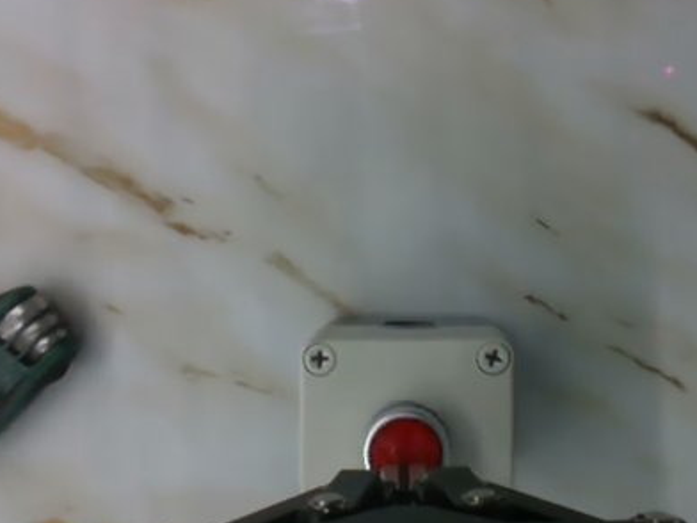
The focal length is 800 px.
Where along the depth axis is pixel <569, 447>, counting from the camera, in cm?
34.4cm.
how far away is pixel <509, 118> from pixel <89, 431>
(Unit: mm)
228mm.
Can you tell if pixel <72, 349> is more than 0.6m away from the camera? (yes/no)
No.
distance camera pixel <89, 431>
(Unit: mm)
363mm.
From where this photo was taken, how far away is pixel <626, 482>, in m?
0.343m.
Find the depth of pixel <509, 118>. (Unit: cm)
34.3cm.
